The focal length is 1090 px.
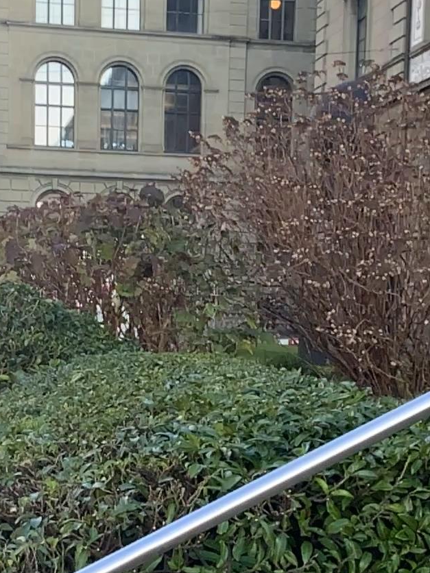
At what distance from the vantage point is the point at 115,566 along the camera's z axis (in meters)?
2.38

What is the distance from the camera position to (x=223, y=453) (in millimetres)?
3425

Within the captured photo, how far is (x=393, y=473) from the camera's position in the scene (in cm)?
308

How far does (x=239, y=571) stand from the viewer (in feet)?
9.50

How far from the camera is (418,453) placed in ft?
10.3
